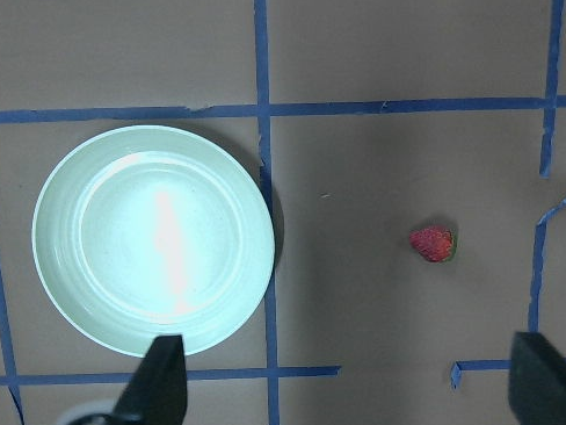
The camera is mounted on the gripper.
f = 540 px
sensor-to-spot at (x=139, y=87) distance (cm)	43.8
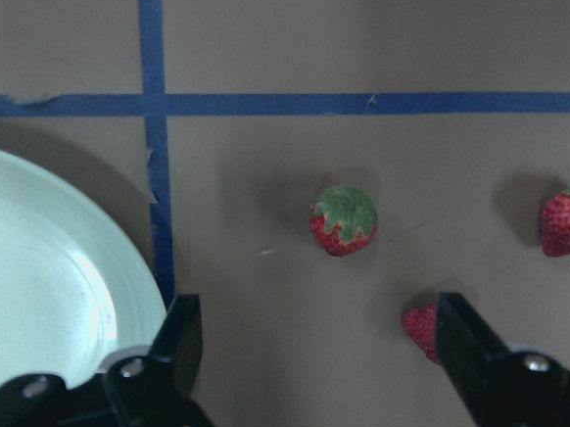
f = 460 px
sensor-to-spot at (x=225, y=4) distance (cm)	18.9
